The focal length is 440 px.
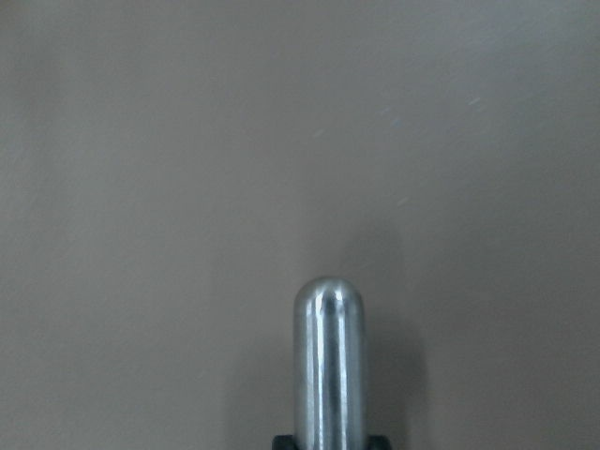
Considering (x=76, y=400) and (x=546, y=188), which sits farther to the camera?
(x=546, y=188)

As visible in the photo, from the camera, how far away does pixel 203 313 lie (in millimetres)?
181

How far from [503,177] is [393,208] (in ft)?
0.174

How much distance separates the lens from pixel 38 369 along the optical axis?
0.574 ft

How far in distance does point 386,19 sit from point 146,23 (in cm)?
11.2

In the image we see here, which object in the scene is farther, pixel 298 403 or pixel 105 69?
pixel 105 69

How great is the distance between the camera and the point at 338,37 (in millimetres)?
204

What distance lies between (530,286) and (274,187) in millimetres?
119

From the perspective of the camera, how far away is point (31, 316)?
0.585 feet

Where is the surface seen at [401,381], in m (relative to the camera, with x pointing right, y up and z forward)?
(0.042, -0.063, 0.180)

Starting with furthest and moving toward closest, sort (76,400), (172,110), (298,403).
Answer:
1. (172,110)
2. (76,400)
3. (298,403)

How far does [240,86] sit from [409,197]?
0.091m

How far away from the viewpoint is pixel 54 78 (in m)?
0.196

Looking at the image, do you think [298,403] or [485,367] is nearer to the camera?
[298,403]

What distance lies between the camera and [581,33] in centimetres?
21.0

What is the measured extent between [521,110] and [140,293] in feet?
0.621

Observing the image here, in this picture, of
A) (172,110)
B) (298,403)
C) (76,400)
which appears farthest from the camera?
(172,110)

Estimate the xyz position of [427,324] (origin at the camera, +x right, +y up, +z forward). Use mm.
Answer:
(54, -41, 184)

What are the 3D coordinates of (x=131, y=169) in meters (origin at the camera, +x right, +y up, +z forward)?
(-0.074, 0.025, 0.190)

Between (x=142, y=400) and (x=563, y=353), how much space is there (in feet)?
0.576

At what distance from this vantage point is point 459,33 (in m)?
0.207

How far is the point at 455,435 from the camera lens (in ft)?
0.582

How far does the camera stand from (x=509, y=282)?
0.189 meters
